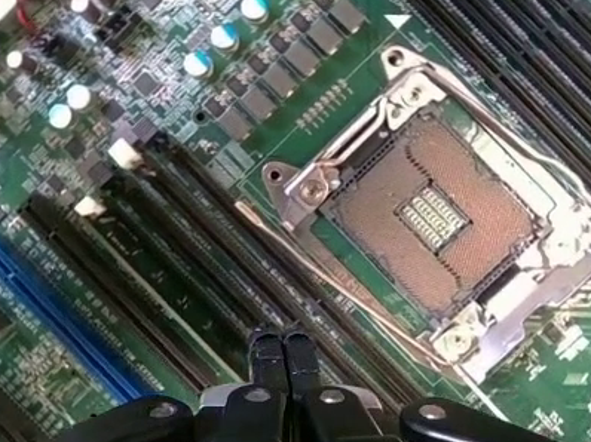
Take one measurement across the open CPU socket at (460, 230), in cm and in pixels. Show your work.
Actual size ≈ 8.6 cm
Edges: (342, 132), (551, 306)
Size in pixels = √((551 - 342)² + (306 - 132)²) = 272 px
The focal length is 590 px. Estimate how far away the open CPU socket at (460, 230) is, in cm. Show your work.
Depth = focal length × actual size / size in pixels = 590 × 8.6 / 272 = 18.7 cm
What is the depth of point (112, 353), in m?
0.201
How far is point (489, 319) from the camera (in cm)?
19.2
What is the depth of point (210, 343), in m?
0.199
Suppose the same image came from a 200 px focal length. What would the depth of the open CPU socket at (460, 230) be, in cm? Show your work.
Depth = focal length × actual size / size in pixels = 200 × 8.6 / 272 = 6.3 cm
